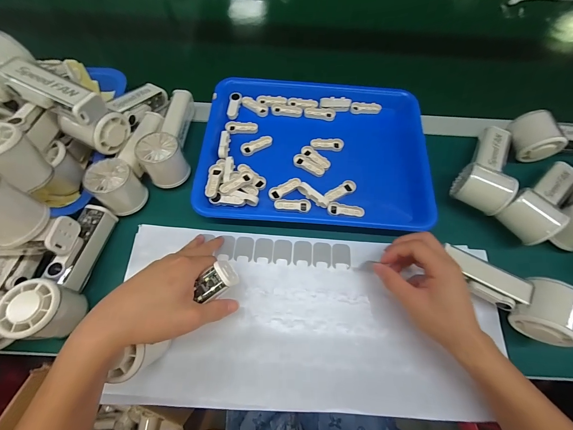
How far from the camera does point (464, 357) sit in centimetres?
25.0

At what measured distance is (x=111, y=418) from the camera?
80.1cm

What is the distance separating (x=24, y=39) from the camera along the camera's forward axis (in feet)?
2.54

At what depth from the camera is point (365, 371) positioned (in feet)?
0.99

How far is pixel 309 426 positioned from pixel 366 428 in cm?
7.9

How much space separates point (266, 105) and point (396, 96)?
214mm

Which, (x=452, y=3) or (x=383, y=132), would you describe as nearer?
(x=383, y=132)

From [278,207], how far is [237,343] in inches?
7.10

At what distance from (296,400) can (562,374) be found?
0.43 m

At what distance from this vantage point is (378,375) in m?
0.30

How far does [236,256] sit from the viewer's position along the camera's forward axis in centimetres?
34.5

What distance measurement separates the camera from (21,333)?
0.25 meters

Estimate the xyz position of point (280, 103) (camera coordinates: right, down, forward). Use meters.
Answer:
(-0.011, -0.189, 0.439)

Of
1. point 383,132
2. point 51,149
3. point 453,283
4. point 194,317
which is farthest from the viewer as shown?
point 383,132

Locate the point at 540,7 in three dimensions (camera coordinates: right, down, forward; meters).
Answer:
(0.560, -0.456, 0.570)

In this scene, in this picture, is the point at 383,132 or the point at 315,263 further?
the point at 383,132

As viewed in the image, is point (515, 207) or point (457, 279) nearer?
point (457, 279)

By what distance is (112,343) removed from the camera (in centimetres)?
20.2

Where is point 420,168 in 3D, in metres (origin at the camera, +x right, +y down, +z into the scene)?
(0.193, -0.066, 0.372)

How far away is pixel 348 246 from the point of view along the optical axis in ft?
1.16

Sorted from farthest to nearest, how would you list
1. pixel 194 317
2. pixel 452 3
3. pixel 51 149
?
pixel 452 3 > pixel 51 149 > pixel 194 317

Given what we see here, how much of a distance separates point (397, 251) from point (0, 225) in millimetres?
402

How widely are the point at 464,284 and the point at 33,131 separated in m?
0.51
